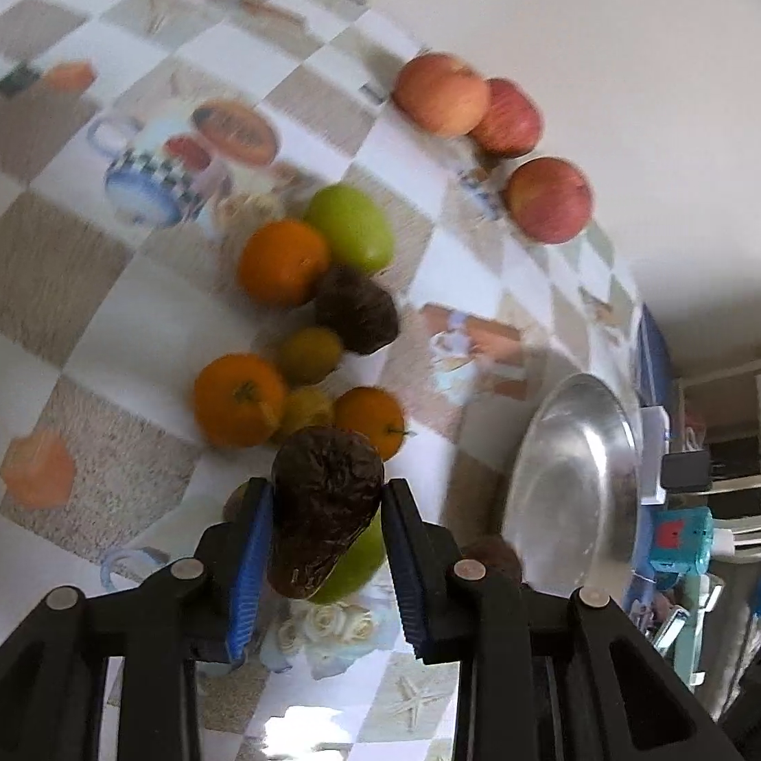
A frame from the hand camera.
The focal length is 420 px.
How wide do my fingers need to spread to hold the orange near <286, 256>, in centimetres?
3.3 cm.
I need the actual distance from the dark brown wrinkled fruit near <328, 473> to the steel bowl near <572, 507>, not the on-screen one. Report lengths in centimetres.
27.6 cm.
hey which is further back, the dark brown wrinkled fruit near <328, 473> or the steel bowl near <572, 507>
The steel bowl.
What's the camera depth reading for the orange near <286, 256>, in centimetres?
16.5 cm.
